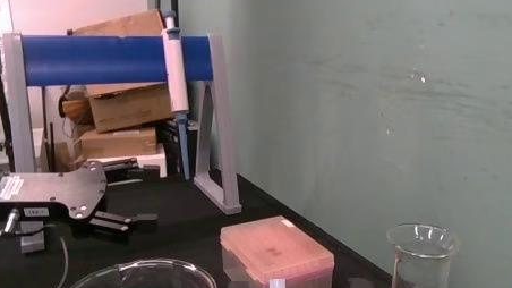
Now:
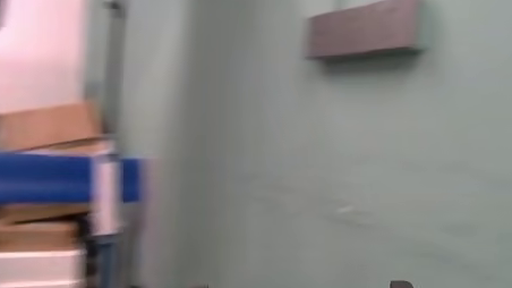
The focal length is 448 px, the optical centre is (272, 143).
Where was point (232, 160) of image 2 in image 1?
[302, 46]
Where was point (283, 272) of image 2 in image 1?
[361, 153]
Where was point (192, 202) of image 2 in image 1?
[266, 96]
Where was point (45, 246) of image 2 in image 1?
[136, 150]
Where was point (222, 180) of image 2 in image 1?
[294, 69]
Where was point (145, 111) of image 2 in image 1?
[213, 11]
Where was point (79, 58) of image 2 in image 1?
out of view
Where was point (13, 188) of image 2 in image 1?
[86, 70]
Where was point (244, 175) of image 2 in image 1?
[315, 60]
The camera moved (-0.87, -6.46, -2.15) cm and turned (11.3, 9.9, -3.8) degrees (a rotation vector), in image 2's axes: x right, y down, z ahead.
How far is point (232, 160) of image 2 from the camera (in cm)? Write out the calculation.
In image 1: (302, 46)
Lens distortion: small
Without the rotation = (302, 46) rotated by (-11.3, -9.9, 3.8) degrees = (228, 135)
Shift in y = 135 - 160 = -25 px
Pixels from centre = 135 - 143 = -8 px
Depth = (focal length * move down - pixels from centre * move ahead) / shift = (448 * (-6.46) - (-8) * (-2.15)) / (-25) = (-2894.08 - 17.2) / (-25) = -2911.28 / (-25) = 116.5 cm
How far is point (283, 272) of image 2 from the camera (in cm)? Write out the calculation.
In image 1: (361, 153)
Lens distortion: small
Without the rotation = (361, 153) rotated by (-11.3, -9.9, 3.8) degrees = (280, 245)
Shift in y = 245 - 272 = -27 px
Pixels from centre = 245 - 143 = 102 px
Depth = (focal length * move down - pixels from centre * move ahead) / shift = (448 * (-6.46) - 102 * (-2.15)) / (-27) = (-2894.08 - (-219.3)) / (-27) = -2674.78 / (-27) = 99.1 cm
